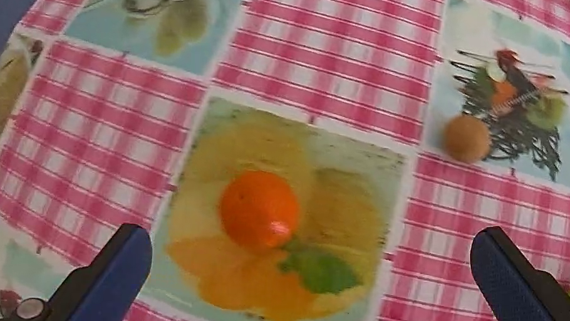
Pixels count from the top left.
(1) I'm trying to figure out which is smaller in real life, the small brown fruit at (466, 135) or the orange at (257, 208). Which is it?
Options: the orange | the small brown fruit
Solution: the small brown fruit
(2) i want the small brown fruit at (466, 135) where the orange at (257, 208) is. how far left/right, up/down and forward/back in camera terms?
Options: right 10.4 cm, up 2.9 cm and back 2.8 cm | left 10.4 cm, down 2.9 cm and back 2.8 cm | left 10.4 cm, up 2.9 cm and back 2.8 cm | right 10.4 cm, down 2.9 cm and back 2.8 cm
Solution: left 10.4 cm, down 2.9 cm and back 2.8 cm
